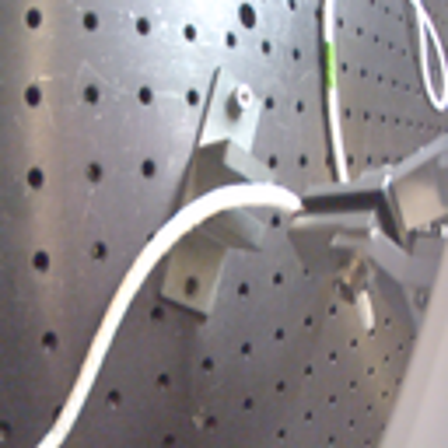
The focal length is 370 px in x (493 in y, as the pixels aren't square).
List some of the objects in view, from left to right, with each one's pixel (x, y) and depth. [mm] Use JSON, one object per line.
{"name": "perforated metal panel", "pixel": [99, 99], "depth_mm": 139}
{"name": "grey metal bracket", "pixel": [225, 141], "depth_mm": 144}
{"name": "metal screw", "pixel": [243, 96], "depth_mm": 175}
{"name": "white cable", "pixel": [425, 22], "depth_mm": 318}

